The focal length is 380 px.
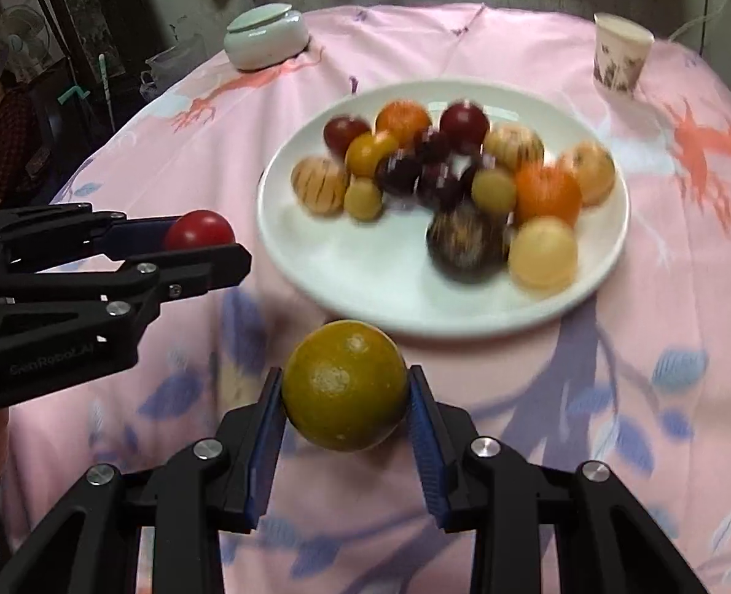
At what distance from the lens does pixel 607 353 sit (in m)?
0.172

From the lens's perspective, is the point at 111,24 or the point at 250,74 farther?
the point at 111,24

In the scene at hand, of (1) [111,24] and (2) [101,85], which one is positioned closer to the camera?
(1) [111,24]

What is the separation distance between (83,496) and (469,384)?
0.171 metres

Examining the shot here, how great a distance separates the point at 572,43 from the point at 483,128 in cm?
33.7

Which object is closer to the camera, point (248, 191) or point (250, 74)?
point (248, 191)

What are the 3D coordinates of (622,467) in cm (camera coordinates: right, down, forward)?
(12.8, 8.5, 14.1)

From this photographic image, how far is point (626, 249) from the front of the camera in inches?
8.05

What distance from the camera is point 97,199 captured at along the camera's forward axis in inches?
14.06

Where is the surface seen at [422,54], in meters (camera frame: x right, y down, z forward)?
(0.077, -0.311, 0.411)

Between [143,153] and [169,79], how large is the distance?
785 mm

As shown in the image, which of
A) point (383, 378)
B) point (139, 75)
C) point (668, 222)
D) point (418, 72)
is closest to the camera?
point (383, 378)

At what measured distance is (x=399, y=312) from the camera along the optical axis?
0.208 m

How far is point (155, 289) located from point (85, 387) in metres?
0.193

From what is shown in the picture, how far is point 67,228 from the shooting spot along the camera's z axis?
122 mm

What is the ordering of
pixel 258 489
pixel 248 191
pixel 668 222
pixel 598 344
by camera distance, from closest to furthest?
pixel 258 489 < pixel 598 344 < pixel 668 222 < pixel 248 191

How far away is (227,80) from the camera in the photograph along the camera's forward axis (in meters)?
0.493

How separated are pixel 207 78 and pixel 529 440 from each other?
2.098 ft

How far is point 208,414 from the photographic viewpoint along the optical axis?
19.7 centimetres

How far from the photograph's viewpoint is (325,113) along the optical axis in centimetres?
29.4

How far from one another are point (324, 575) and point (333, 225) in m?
0.212

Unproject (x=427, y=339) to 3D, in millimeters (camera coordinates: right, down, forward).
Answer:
(34, 23, 202)

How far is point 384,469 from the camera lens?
168mm
